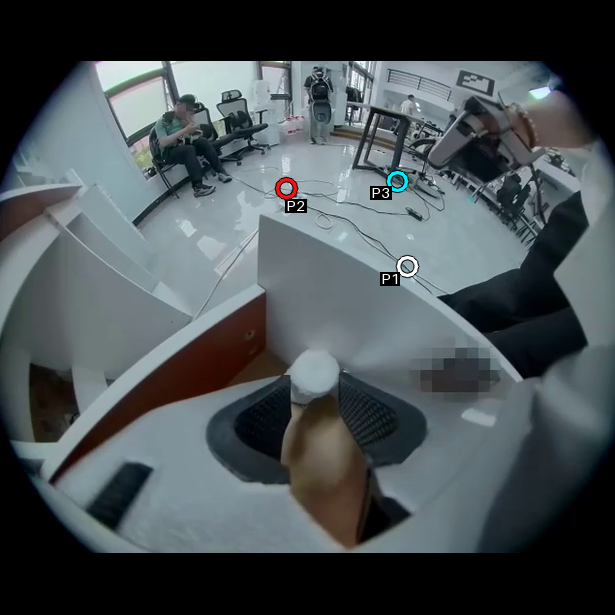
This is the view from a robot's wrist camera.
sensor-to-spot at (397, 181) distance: 1160 millimeters
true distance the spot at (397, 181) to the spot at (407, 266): 1325 millimeters
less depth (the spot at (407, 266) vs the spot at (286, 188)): the spot at (407, 266)
